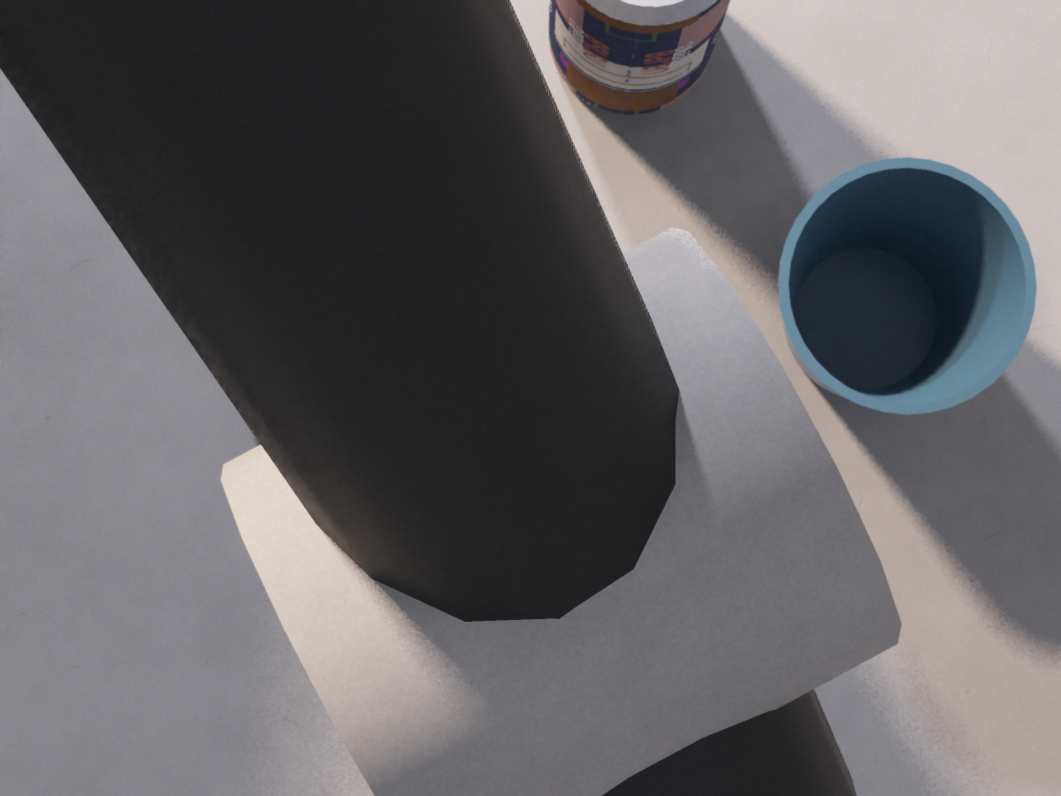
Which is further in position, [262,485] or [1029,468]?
[1029,468]

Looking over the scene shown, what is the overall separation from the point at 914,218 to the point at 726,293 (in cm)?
38.2

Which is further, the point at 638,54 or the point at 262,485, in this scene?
the point at 638,54

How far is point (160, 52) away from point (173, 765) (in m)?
0.532

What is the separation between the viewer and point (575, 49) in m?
0.723

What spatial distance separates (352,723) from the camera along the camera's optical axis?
1.170 feet

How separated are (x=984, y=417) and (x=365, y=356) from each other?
19.63 inches

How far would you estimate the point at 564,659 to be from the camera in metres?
0.360

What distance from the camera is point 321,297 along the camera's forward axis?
0.980 ft

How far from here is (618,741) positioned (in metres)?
0.371

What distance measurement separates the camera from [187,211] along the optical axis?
287mm

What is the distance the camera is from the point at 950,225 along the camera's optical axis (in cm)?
72.9

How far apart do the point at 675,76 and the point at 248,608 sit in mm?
214

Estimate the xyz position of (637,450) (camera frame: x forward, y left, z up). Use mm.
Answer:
(348, -15, -7)

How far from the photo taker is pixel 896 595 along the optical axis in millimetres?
774

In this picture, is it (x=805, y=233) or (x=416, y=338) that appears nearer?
(x=416, y=338)

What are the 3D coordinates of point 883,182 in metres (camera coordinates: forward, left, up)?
(0.707, -0.102, 0.062)
